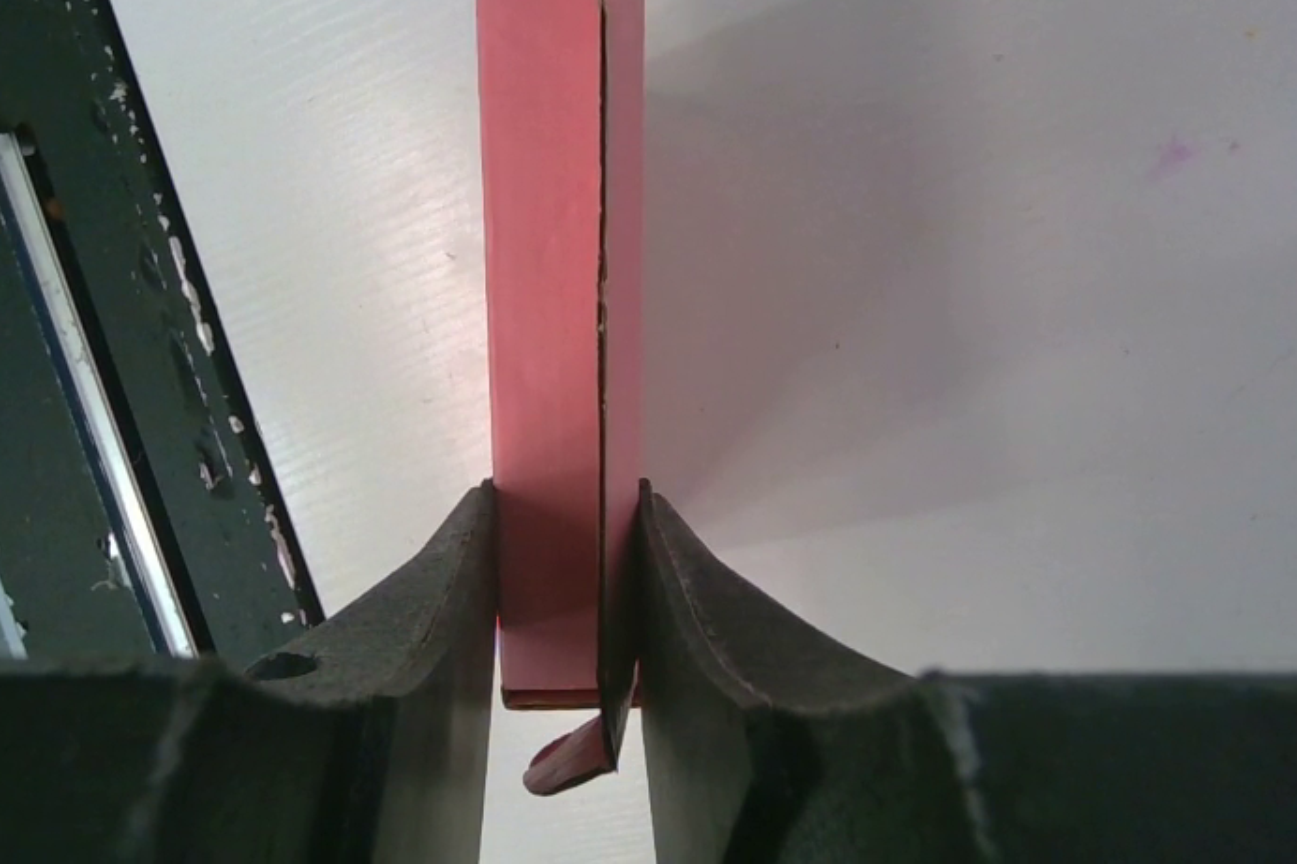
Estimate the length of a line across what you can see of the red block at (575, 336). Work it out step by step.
Physical size ≈ 2.5 cm
Endpoints: (490, 336), (640, 336)
Size in pixels = 640 - 490 = 150 px
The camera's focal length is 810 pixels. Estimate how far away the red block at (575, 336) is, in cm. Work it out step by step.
Distance = focal length × physical size / size in pixels = 810 × 2.5 / 150 = 13.5 cm
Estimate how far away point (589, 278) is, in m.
0.131
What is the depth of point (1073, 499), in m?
0.196
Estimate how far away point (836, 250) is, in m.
0.205
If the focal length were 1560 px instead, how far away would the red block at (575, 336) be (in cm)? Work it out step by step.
Distance = focal length × physical size / size in pixels = 1560 × 2.5 / 150 = 26.0 cm
